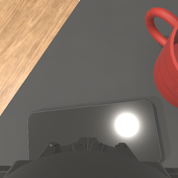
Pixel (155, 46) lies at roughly 31 centimetres from the camera.
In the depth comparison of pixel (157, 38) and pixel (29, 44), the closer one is pixel (157, 38).
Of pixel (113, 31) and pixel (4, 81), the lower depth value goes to pixel (113, 31).
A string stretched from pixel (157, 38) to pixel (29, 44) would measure 99 centimetres.
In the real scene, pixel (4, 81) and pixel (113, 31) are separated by 94 centimetres, point to point.
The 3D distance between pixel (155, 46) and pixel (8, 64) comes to 98 centimetres.
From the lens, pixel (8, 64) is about 116 centimetres away.
